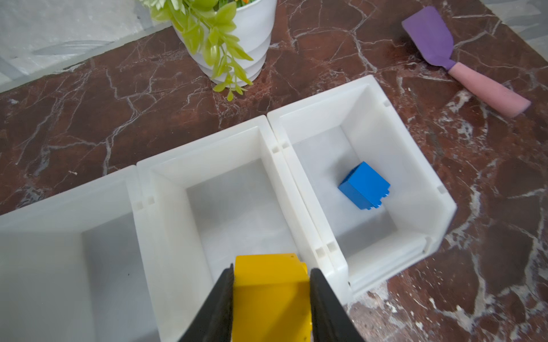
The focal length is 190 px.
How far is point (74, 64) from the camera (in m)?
0.289
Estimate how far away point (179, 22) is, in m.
0.155
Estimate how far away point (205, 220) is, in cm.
22.7
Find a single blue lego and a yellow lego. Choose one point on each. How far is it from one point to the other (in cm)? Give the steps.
Single blue lego: at (365, 187), depth ~ 21.5 cm
Yellow lego: at (270, 296), depth ~ 9.2 cm
Gap in the image plane ~ 11.1 cm
Depth gap = 21.5 - 9.2 = 12.3 cm
Total distance = sqrt(gap in the image plane**2 + depth gap**2) = sqrt(11.1**2 + 12.3**2) = 16.6 cm
